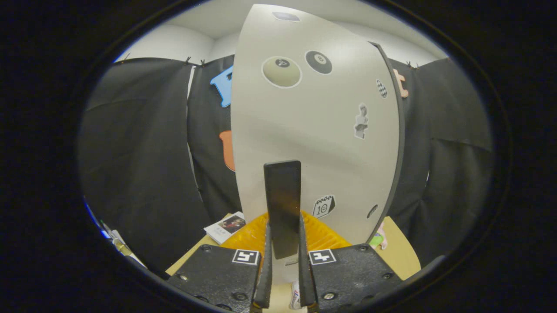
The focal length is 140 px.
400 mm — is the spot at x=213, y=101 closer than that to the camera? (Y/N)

N

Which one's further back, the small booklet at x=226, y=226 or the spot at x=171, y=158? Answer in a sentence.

Of the small booklet at x=226, y=226 and the spot at x=171, y=158, the more remote from the camera is the spot at x=171, y=158.

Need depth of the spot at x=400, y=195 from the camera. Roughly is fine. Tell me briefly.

The spot at x=400, y=195 sits 805 mm from the camera.

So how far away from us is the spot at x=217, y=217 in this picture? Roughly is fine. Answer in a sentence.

Seen from the camera, the spot at x=217, y=217 lies at a depth of 969 mm.

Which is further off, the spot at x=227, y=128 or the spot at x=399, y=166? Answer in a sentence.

Comparing the spot at x=399, y=166 and the spot at x=227, y=128, the more distant object is the spot at x=227, y=128.

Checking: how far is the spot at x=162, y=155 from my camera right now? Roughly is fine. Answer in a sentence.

The camera's distance to the spot at x=162, y=155 comes out to 679 mm.

